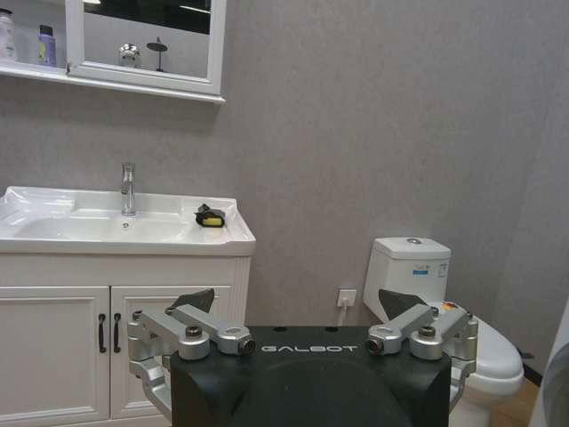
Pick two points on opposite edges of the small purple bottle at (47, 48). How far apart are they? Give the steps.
True span ≈ 11.9 cm
Opposite edges: (47, 26), (47, 65)
Apparent span = 65 - 26 = 39 px
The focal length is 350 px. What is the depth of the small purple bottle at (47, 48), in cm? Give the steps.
Depth = focal length * true span / apparent span = 350 * 11.9 / 39 = 106.8 cm
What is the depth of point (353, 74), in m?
1.44
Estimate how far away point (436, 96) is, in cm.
156.9
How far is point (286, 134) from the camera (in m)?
1.43
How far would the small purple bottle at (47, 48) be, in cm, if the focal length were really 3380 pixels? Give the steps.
Depth = focal length * true span / apparent span = 3380 * 11.9 / 39 = 1031.3 cm
